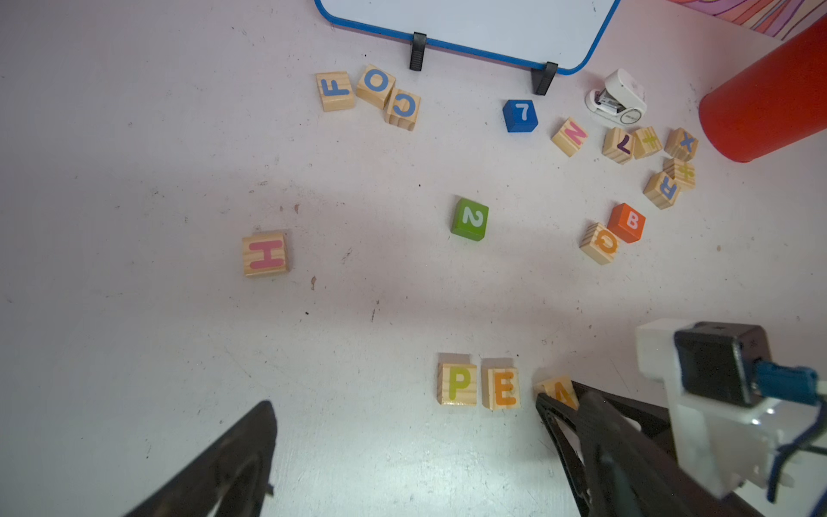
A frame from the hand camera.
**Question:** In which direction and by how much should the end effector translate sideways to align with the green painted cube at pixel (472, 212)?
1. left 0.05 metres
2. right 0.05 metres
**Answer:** 2.

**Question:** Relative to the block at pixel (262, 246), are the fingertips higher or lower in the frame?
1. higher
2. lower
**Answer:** 2.

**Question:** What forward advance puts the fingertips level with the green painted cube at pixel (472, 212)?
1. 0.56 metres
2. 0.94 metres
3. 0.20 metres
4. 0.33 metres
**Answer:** 3.

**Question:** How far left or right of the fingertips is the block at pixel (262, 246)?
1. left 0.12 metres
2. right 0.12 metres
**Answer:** 1.

